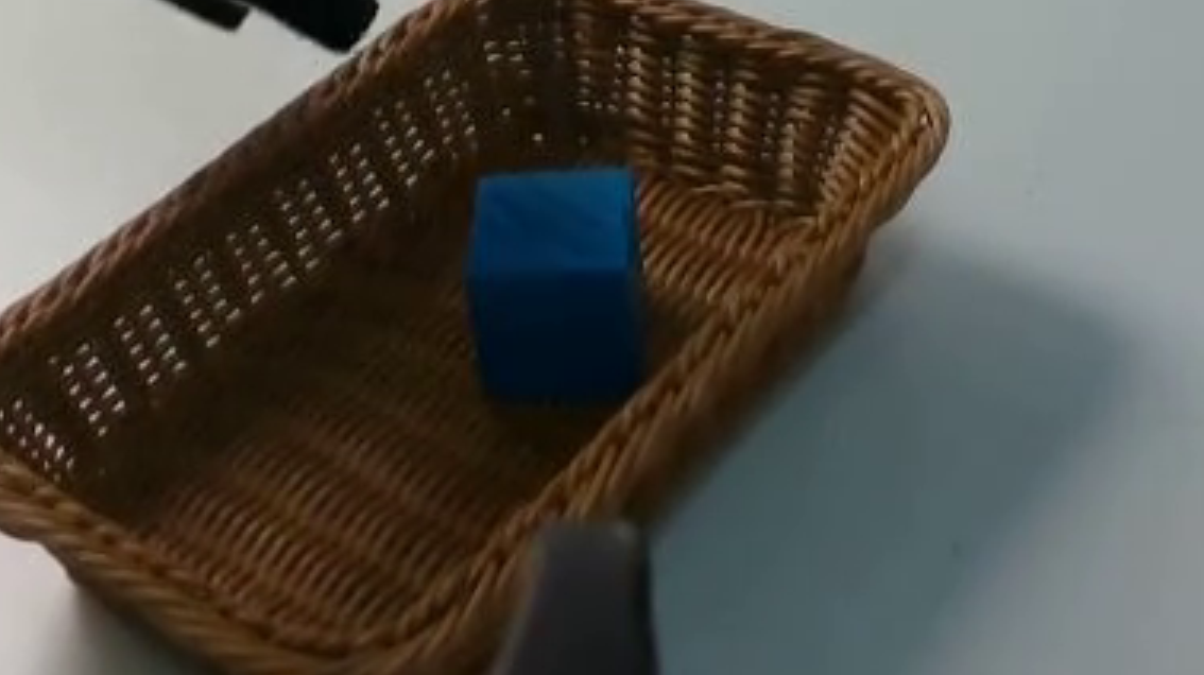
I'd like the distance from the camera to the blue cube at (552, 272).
It's roughly 22.8 in from the lens.
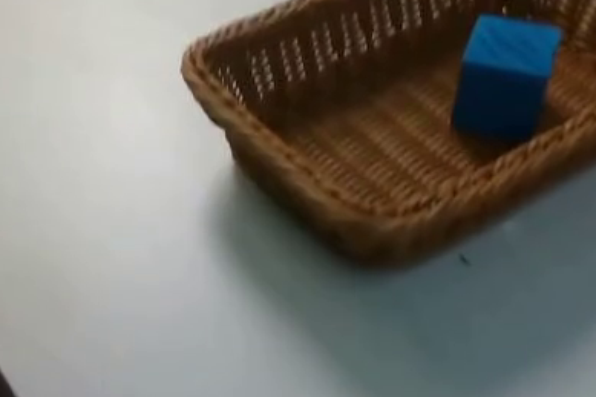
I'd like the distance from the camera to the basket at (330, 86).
It's roughly 24.0 in from the lens.
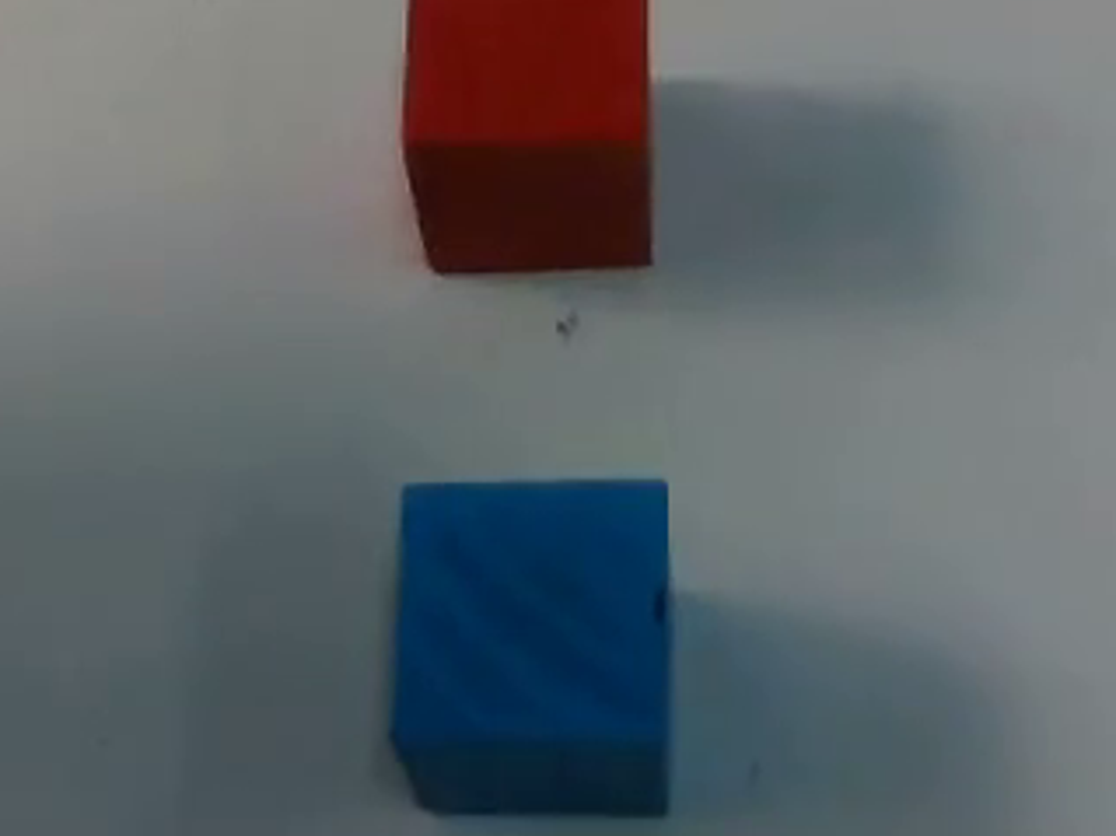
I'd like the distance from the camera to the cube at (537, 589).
It's roughly 14.9 in from the lens.
